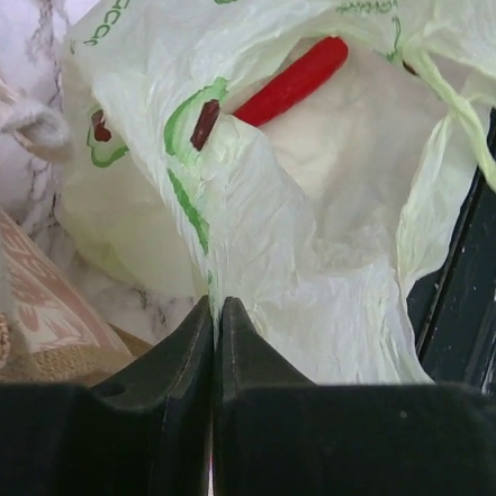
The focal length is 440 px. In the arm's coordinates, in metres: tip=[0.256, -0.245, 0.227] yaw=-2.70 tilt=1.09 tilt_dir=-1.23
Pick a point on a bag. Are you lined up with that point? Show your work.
Bag: pixel (351, 246)
Where the gripper would land if lowered vertically: (181, 328)
Error right in the picture: about 0.145 m
Error up in the picture: about 0.071 m
Picture right, in the arm's axes = (cos(yaw), sin(yaw)) = (cos(-2.70), sin(-2.70)) = (-0.904, -0.427)
Picture up, in the arm's axes = (-sin(yaw), cos(yaw)) = (0.427, -0.904)
Move = error right * picture right + error up * picture up = 0.145 * (-0.904, -0.427) + 0.071 * (0.427, -0.904) = (-0.101, -0.126) m
New position = tip + move = (0.256, -0.245) + (-0.101, -0.126) = (0.155, -0.371) m
Distance to move = sqrt((-0.101)^2 + (-0.126)^2) = 0.161 m
Lined up (within 0.02 m)? 0.161 >= 0.02, so no
